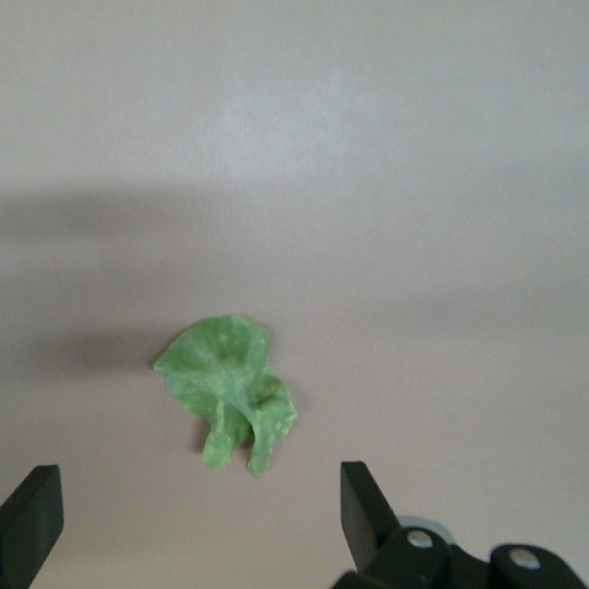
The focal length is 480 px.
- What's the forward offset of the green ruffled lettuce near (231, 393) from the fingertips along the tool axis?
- 16.7 centimeters
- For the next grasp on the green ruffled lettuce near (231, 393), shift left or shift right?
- Right
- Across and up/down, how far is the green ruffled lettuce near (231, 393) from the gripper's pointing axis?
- Right 1.1 centimeters / down 2.7 centimeters
